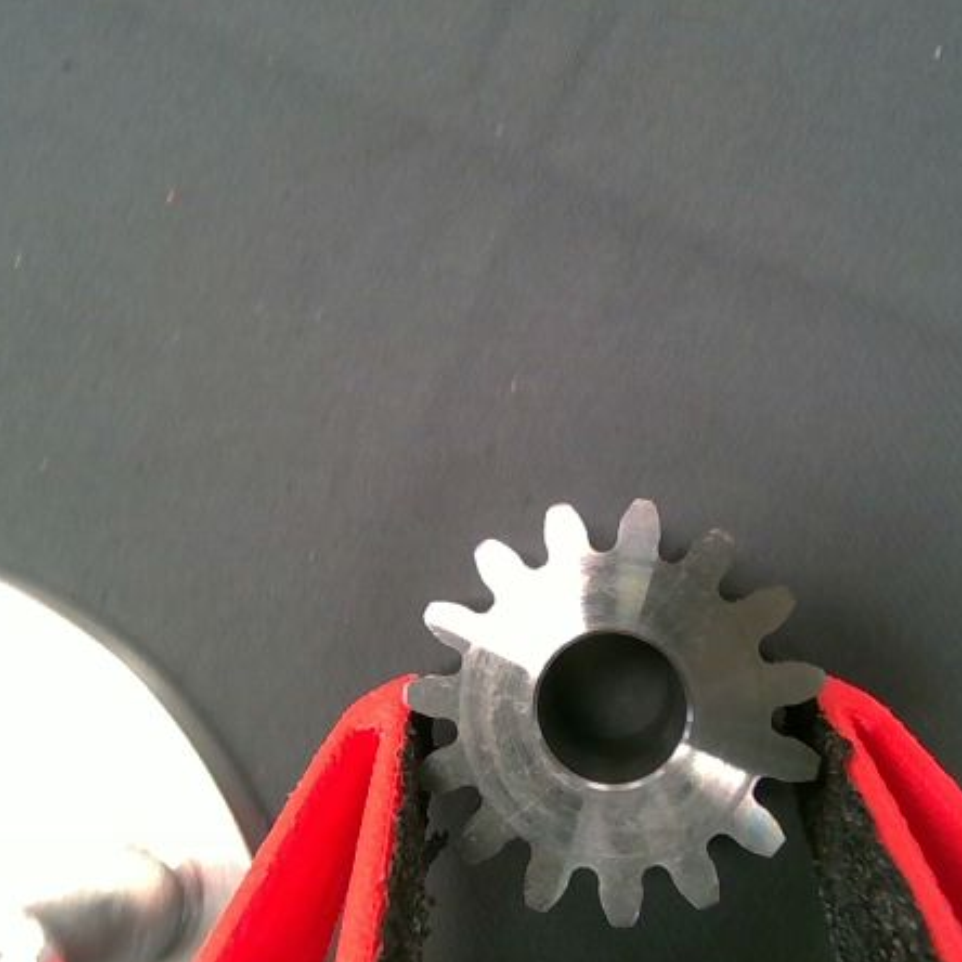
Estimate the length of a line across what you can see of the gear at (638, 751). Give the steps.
Physical size ≈ 3.7 cm
Edges: (545, 565), (714, 902)
Size in pixels = sqrt((714 - 545)^2 + (902 - 565)^2) = 377 px
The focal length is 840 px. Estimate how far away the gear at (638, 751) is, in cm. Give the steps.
Depth = focal length * physical size / size in pixels = 840 * 3.7 / 377 = 8.2 cm
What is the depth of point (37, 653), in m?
0.104
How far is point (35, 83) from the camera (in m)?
0.121
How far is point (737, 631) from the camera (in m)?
0.085
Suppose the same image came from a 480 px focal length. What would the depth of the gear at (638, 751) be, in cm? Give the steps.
Depth = focal length * physical size / size in pixels = 480 * 3.7 / 377 = 4.7 cm
